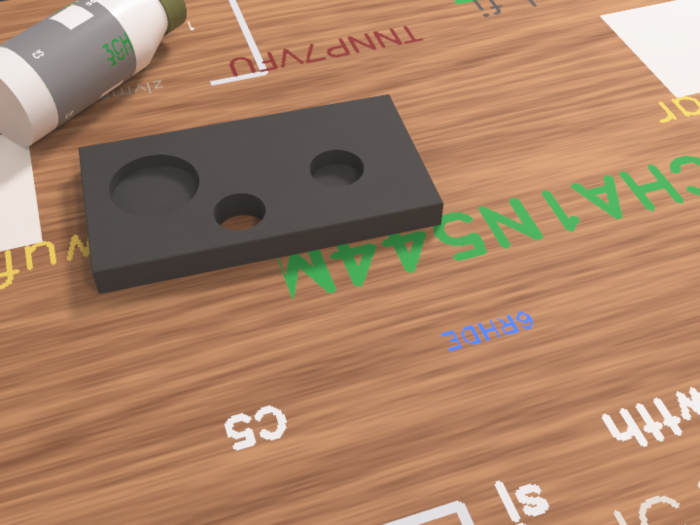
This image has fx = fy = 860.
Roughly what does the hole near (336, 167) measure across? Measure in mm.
25 mm

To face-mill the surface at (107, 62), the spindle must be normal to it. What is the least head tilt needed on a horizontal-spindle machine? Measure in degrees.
12°

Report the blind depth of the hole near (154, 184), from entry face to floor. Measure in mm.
7 mm

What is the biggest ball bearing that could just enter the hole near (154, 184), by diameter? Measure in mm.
40 mm

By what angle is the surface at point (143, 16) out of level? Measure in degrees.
57°

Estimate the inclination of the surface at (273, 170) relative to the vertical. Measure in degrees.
90°

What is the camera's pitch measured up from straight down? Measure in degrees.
41°

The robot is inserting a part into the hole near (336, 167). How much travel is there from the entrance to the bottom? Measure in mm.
9 mm

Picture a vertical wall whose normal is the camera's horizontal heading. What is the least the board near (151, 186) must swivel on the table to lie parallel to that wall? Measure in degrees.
16°

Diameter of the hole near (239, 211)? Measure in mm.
23 mm

